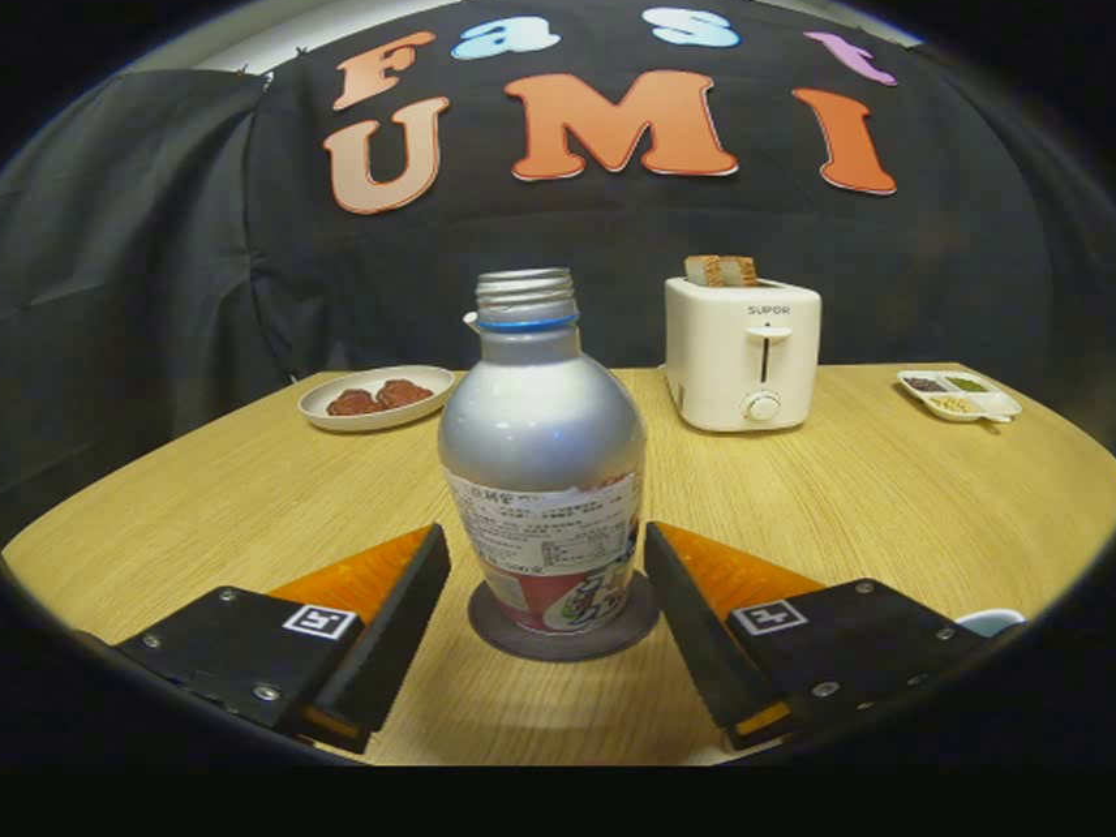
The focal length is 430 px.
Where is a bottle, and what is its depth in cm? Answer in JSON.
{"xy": [543, 459], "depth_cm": 11.8}
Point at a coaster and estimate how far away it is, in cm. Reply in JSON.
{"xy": [563, 648], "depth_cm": 16.1}
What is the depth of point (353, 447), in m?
0.449
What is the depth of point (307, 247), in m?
0.951
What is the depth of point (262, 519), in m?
0.310
